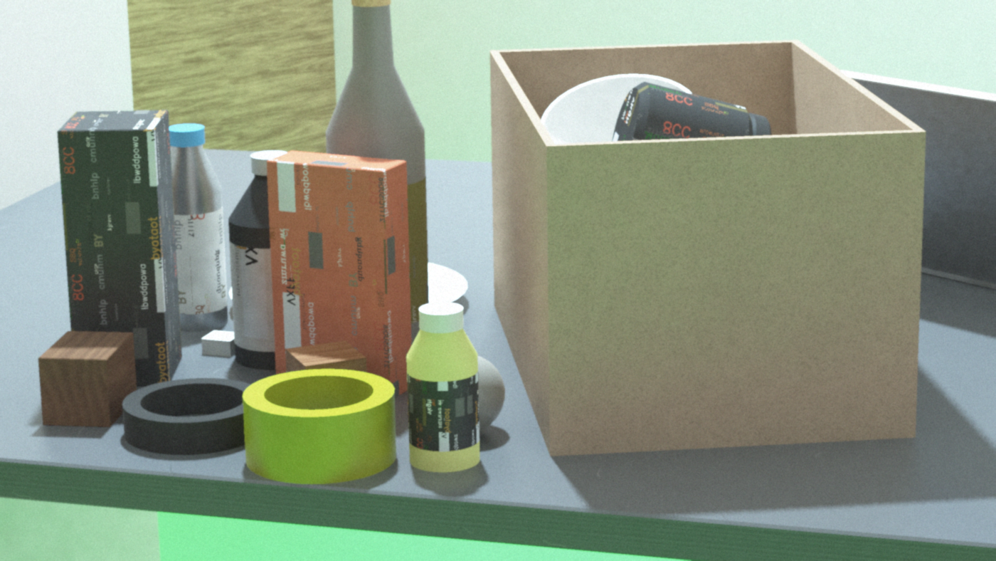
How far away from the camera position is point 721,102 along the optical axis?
172.0 cm

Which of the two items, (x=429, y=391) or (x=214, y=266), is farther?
(x=214, y=266)

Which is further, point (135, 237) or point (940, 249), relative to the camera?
point (940, 249)

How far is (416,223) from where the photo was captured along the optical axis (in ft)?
5.742

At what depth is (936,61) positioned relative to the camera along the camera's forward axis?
4896mm

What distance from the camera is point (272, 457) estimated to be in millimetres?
1547

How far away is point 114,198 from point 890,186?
577 mm

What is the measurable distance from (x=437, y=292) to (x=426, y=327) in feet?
1.349

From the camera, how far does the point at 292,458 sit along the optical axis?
1540mm

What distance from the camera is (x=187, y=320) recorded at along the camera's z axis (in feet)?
6.204

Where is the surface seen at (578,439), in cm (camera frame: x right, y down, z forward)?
(5.6, 11.0, 158.8)

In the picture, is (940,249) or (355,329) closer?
(355,329)

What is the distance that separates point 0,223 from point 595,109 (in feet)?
2.312

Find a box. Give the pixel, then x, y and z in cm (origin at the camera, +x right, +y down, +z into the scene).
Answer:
(341, 258), at (-11.6, -1.7, 169.5)

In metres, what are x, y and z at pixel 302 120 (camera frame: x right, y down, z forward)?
(-0.516, -0.422, 6.042)

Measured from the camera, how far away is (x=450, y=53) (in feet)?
19.084

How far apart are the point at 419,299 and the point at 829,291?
0.346 m

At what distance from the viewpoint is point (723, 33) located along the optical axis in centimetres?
524.6
